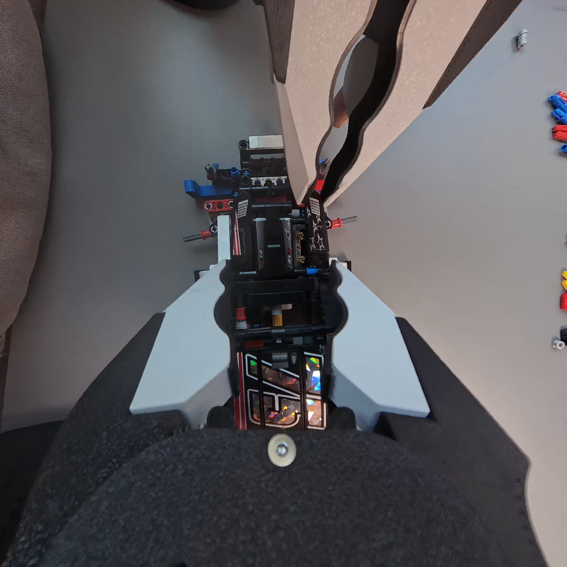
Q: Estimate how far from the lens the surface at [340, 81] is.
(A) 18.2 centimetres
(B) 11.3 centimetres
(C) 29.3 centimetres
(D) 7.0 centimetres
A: A
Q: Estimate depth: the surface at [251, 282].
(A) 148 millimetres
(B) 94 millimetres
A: A
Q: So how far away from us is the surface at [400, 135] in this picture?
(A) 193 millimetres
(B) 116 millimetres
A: A
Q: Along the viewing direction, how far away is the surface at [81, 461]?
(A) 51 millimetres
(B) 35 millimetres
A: A
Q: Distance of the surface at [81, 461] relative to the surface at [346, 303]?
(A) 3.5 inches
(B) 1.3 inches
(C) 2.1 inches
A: A
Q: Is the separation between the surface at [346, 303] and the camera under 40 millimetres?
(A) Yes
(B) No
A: B
